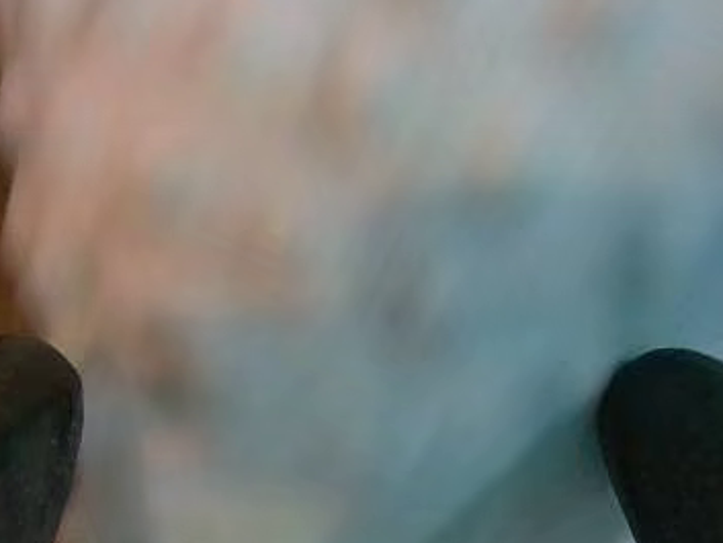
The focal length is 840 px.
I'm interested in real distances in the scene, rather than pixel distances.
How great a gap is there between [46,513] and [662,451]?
0.066 metres

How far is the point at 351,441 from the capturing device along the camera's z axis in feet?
0.318

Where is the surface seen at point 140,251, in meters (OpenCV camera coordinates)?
(-0.026, -0.002, 0.098)

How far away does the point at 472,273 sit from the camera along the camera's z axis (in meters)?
0.092

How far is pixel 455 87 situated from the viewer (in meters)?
0.092

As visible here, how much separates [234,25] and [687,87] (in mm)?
50

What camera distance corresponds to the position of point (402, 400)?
0.314ft

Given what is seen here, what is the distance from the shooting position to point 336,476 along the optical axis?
10.0 centimetres

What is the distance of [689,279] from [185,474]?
65 millimetres

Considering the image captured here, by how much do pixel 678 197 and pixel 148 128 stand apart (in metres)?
0.061

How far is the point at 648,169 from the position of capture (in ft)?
0.307

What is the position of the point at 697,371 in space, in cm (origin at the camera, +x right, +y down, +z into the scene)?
(3.6, 1.1, 9.2)

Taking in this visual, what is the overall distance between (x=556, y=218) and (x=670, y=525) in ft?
0.114

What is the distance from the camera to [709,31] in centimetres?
9.2

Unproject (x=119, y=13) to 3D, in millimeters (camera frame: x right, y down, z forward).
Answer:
(-31, -33, 105)

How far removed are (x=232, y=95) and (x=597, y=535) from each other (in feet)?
0.235

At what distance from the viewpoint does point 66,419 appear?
0.289 feet

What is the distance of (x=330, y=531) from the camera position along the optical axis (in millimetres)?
102
